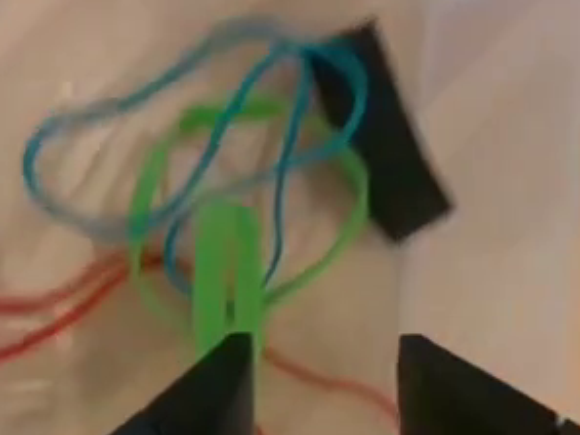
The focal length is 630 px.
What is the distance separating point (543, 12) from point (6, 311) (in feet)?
0.555

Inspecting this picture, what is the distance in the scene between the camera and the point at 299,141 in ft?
0.553

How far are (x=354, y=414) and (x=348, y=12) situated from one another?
109mm

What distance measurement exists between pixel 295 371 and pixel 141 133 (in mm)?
74

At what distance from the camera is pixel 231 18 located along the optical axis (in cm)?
16.7

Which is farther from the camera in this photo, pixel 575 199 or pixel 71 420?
pixel 575 199

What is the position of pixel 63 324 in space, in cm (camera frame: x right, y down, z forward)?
(-5.6, 2.7, 15.1)

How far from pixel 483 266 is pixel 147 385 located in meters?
0.098

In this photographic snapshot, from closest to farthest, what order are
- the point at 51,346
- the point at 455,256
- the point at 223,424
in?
the point at 223,424 < the point at 51,346 < the point at 455,256

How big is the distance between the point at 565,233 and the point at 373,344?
0.067 meters

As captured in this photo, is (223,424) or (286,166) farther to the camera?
(286,166)

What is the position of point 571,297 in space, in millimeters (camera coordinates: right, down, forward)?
(82, 24, 188)

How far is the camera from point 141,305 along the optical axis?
6.17 inches

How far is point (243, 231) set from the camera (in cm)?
15.5

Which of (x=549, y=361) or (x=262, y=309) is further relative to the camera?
(x=549, y=361)

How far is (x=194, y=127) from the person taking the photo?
16.3 cm

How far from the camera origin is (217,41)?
165 mm

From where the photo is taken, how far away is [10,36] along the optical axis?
0.153m

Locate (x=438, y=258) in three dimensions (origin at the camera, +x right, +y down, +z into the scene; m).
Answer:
(0.041, 0.012, 0.178)

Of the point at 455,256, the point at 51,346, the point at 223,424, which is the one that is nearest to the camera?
the point at 223,424

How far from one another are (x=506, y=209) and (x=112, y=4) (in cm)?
12.1

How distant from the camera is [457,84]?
0.182 meters

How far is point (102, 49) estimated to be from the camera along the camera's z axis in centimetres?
15.8
